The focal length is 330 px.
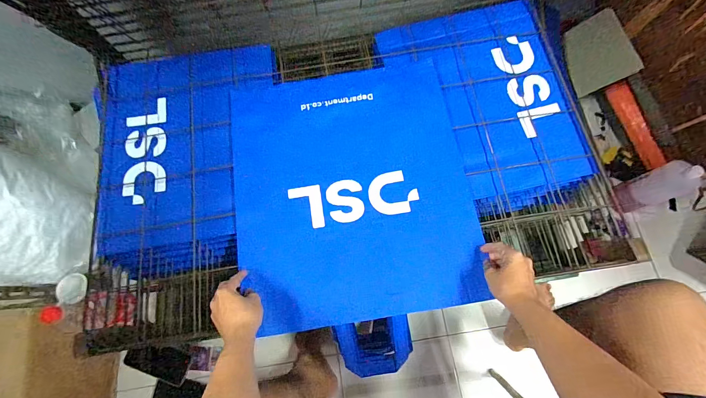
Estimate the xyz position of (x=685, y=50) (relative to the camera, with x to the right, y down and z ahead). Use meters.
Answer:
(0.823, -0.367, 0.806)

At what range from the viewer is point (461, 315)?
2.888 ft

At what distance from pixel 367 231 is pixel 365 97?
0.959ft

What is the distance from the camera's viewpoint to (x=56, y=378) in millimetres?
829

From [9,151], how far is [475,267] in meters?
1.11

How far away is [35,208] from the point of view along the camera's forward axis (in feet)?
2.66

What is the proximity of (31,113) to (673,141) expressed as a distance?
70.65 inches

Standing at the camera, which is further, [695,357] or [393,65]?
[393,65]

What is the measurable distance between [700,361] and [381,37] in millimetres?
786

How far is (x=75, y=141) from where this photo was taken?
3.269ft

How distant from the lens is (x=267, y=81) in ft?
2.43

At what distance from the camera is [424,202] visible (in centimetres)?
62.5

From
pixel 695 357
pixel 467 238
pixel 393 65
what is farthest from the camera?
pixel 393 65

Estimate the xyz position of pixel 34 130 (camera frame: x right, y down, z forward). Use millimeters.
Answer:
(-939, -203, 959)

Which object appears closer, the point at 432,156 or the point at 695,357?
the point at 695,357

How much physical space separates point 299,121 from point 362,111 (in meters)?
0.14

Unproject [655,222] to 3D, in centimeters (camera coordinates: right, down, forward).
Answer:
(88.0, 6.8, 94.8)

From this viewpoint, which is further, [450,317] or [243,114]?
[450,317]

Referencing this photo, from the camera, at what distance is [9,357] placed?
893 millimetres

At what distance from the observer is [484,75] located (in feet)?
2.40

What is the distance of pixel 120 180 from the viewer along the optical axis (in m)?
0.68

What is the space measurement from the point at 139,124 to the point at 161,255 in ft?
0.98

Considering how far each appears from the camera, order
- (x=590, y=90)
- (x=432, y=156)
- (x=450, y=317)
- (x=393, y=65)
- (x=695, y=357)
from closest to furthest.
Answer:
(x=695, y=357) < (x=432, y=156) < (x=393, y=65) < (x=450, y=317) < (x=590, y=90)
